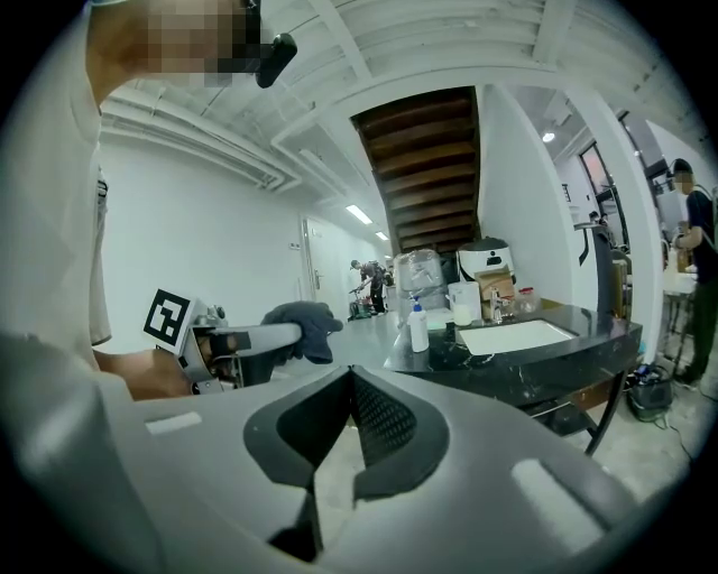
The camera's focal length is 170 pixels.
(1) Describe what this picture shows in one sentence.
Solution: A fisheye view past a gripper's dark jaws shows a white room with a dark counter and sink, a wooden staircase seen from below, and several people around.
(2) Need depth of the spot at pixel (480, 159) from the camera. No need to be exact.
Solution: 1.4 m
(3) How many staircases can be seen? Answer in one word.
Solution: One
